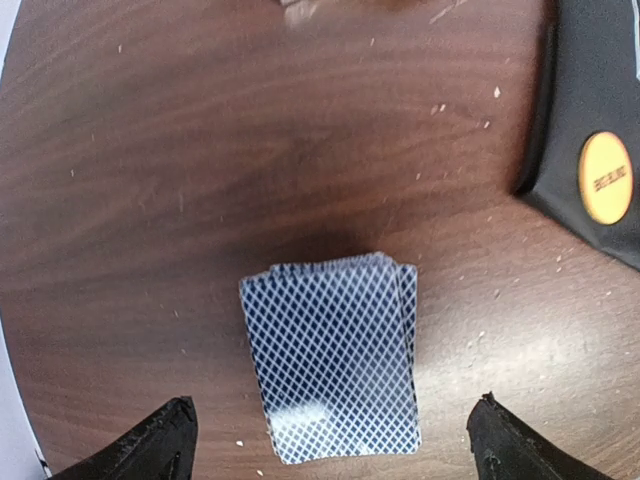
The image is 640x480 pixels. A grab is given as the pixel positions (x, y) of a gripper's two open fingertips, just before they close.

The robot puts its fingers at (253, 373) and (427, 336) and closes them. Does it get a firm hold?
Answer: Yes

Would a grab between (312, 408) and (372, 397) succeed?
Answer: No

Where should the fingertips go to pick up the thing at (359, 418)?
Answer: [[245, 361], [430, 348]]

